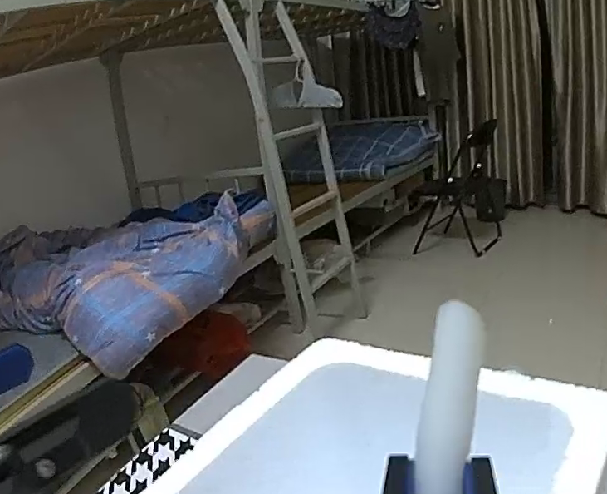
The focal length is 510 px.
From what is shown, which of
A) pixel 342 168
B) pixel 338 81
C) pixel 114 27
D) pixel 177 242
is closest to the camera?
pixel 177 242

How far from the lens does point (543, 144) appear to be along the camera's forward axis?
11.553ft

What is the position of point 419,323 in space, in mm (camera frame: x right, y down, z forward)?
(507, 331, 2170)

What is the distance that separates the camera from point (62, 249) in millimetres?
1964

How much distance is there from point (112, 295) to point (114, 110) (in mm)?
1516

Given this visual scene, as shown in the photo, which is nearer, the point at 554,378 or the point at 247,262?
the point at 554,378

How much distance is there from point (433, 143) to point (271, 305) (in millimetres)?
1862

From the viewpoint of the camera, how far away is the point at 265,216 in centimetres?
205.6

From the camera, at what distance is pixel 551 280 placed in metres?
2.334

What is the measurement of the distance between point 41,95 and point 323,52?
7.937ft

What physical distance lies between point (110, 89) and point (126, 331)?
1.670m

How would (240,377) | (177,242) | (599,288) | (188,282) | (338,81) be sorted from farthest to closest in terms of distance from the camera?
(338,81), (599,288), (177,242), (188,282), (240,377)

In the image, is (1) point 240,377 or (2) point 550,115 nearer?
(1) point 240,377

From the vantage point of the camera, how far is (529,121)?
336.8cm

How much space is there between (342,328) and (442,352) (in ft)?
7.084

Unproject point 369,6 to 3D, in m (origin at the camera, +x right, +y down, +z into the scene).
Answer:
(0.292, -1.394, 2.701)

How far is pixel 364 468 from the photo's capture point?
282 mm

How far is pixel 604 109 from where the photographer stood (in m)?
2.974

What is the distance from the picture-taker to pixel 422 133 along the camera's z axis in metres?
3.519

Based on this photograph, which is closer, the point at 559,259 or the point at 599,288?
the point at 599,288

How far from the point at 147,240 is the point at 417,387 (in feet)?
5.195

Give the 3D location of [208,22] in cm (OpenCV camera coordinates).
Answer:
(-51.3, -108.8, 228.6)

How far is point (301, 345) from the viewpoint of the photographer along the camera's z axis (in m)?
2.176
